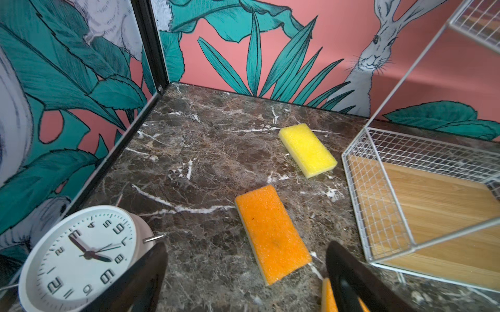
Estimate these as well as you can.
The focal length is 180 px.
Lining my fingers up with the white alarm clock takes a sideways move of 17.4 cm to the left.
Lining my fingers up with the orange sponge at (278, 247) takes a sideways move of 4.6 cm to the right.
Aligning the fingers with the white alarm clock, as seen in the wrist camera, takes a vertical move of 9.1 cm down.
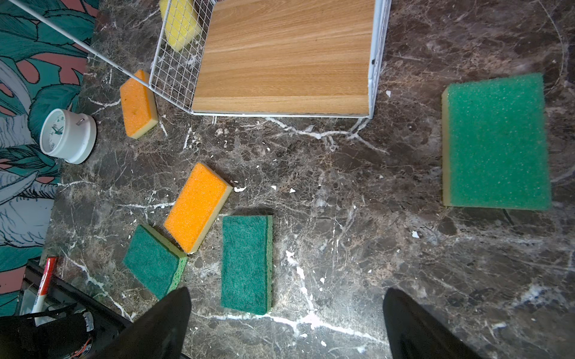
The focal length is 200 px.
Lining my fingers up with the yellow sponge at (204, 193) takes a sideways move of 12.5 cm to the left.
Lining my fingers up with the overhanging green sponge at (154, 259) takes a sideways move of 21.6 cm to the left.
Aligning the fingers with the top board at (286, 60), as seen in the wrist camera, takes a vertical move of 10.8 cm up.
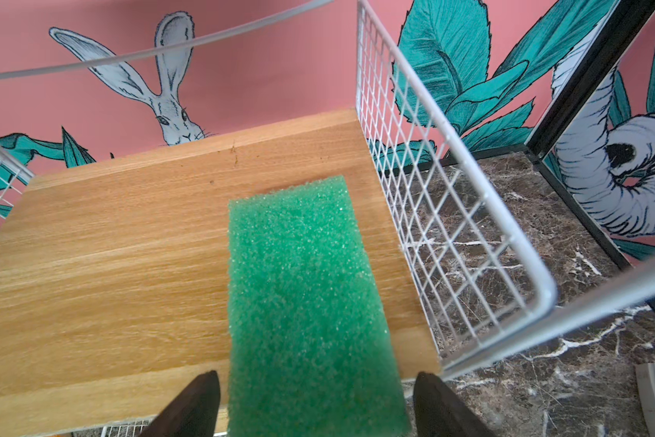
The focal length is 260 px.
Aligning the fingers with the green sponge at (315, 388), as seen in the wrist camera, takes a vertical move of 0.4 cm down.
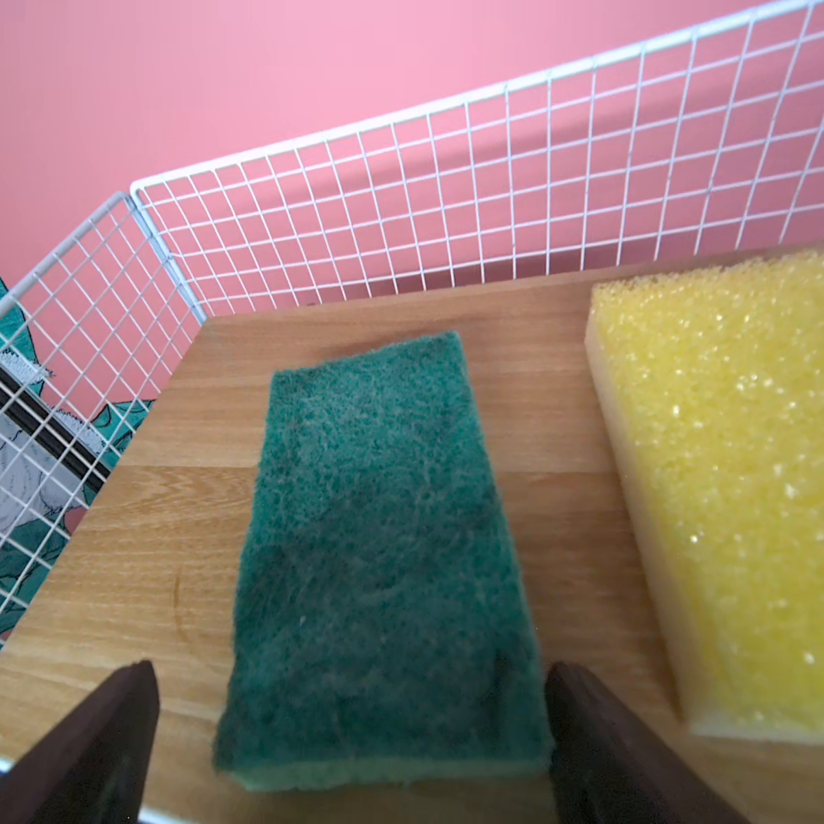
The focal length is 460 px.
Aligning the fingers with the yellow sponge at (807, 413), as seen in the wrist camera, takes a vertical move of 4.5 cm up.
